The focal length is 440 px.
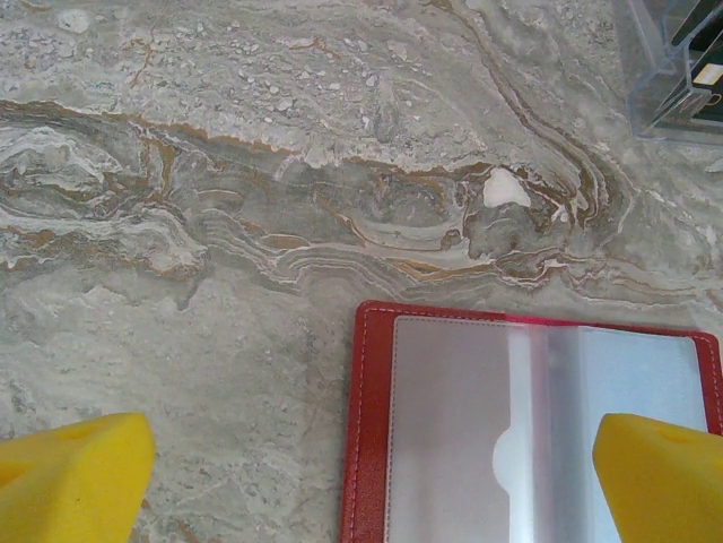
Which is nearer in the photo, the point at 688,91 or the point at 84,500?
the point at 84,500

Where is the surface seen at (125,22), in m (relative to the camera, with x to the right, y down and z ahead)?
(-0.093, -0.096, 0.169)

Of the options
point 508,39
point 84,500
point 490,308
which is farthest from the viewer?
point 508,39

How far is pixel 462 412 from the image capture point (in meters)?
0.16

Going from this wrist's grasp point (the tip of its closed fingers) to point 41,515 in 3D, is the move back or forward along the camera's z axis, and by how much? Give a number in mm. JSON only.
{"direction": "back", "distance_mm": 29}

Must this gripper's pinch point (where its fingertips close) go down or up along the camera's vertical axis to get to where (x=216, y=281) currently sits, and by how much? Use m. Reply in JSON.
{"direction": "up", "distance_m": 0.032}

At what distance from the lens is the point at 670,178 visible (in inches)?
8.12

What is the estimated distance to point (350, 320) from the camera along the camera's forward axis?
16.4cm

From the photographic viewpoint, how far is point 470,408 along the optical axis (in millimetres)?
162

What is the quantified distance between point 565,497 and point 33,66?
24.8 centimetres

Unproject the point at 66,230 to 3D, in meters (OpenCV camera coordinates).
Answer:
(-0.103, -0.014, 0.150)

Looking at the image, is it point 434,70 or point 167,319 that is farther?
point 434,70

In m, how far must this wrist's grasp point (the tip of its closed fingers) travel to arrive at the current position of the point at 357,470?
0.06

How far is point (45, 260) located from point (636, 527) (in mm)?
178

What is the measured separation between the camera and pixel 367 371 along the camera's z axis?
0.506 feet

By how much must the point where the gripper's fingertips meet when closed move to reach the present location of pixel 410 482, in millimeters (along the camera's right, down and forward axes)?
(14, 39, 62)

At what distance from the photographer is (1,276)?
0.471ft

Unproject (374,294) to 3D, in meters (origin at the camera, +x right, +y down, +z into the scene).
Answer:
(0.003, 0.008, 0.168)

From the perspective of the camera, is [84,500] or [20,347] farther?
[20,347]

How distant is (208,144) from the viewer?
166mm

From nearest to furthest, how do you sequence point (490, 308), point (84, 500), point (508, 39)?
point (84, 500) → point (490, 308) → point (508, 39)

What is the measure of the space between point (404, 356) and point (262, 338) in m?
0.05

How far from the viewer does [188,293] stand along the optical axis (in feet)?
0.51

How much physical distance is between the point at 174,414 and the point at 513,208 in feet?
0.49

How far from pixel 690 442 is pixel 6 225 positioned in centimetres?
19.5

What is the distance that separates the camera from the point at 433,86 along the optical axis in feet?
0.62

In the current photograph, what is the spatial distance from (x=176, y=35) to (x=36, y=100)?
5.6cm
